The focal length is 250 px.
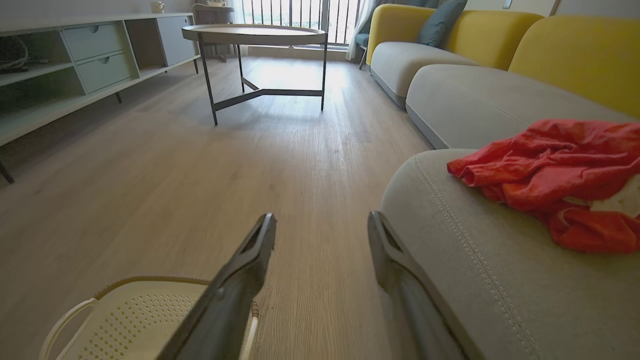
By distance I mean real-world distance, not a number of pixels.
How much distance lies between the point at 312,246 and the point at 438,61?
4.852 ft

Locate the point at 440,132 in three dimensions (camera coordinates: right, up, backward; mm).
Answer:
(543, 204, -1091)

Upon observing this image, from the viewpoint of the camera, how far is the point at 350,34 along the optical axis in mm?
3565

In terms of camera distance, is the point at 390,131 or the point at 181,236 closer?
the point at 181,236

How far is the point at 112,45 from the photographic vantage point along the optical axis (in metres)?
1.370

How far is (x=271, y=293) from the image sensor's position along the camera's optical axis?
0.590m

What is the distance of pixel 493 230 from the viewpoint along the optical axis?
0.297 meters

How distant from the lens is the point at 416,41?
8.057ft

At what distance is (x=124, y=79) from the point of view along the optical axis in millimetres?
1491

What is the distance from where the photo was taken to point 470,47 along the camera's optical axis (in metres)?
1.790

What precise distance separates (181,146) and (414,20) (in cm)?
247.2

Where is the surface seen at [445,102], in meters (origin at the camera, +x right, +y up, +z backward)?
(0.560, 0.335, -1.081)

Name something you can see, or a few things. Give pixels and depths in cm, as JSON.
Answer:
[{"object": "low cabinet", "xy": [60, 65], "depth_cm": 108.5}, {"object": "cream basket", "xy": [125, 299], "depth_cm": 41.7}, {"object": "grey seat", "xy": [480, 260], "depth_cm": 27.9}, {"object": "round metal-legged side table", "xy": [255, 35], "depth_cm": 115.4}]

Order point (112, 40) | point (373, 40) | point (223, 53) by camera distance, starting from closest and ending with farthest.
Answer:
point (112, 40), point (373, 40), point (223, 53)

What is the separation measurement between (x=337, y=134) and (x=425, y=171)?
95.2 centimetres

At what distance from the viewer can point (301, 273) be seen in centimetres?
63.8

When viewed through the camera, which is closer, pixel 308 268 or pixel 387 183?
pixel 308 268

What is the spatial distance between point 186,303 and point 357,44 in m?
3.569
